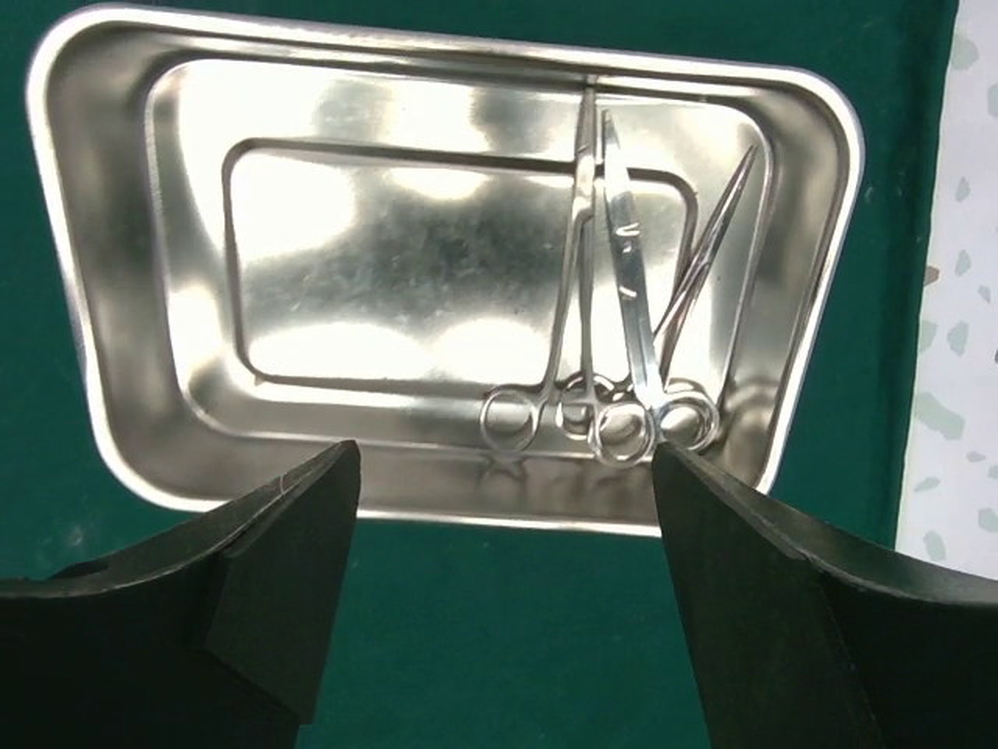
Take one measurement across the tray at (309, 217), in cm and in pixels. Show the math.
True span ≈ 15.7 cm
Edges: (409, 517), (452, 38)
Apparent span = √((452 − 409)² + (517 − 38)²) = 481 px
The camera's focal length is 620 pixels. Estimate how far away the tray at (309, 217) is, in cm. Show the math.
Distance = focal length × true span ÷ apparent span = 620 × 15.7 ÷ 481 = 20.2 cm
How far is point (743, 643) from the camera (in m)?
0.094
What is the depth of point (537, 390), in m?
0.252
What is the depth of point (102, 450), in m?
0.208
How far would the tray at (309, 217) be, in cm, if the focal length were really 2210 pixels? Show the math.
Distance = focal length × true span ÷ apparent span = 2210 × 15.7 ÷ 481 = 72.1 cm
